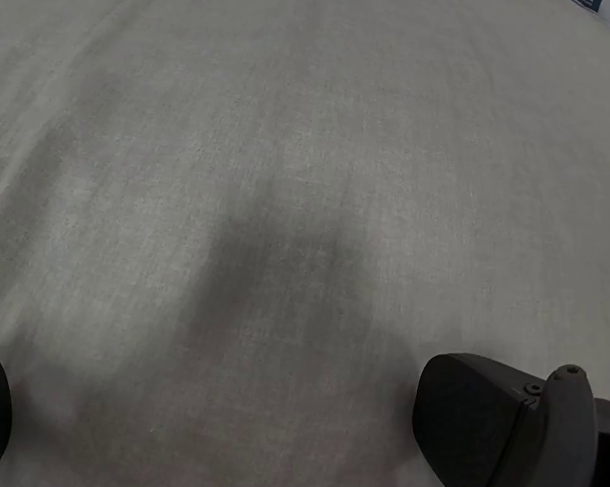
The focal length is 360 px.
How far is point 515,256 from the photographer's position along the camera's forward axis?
126mm

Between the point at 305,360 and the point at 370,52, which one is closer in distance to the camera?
the point at 305,360

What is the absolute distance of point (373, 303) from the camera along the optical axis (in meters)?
0.10

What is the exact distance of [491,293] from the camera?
11.6cm

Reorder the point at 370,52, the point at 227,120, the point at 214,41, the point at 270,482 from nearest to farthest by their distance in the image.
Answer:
the point at 270,482 → the point at 227,120 → the point at 214,41 → the point at 370,52

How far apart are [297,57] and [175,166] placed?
0.297 feet

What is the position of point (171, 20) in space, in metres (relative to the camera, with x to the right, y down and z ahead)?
(-0.069, -0.123, 0.161)

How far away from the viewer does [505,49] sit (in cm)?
23.0

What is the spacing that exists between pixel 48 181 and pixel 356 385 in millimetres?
115

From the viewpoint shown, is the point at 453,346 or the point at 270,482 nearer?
the point at 270,482

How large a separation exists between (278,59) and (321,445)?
15.7 centimetres

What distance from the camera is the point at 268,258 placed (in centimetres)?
10.5

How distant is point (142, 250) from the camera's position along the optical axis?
96mm

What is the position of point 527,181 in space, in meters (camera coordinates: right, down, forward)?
(0.106, -0.023, 0.150)

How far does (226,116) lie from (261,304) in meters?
0.07

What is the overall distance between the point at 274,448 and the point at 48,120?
0.14 metres

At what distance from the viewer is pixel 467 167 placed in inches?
5.66

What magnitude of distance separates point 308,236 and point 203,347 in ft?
0.15

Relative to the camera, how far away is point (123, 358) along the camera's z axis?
8.1cm

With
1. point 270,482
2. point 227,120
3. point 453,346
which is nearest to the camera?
point 270,482

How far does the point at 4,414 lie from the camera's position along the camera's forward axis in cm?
6.0

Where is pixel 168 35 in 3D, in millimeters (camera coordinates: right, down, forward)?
(-66, -107, 153)

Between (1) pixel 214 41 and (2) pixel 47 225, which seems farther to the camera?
(1) pixel 214 41
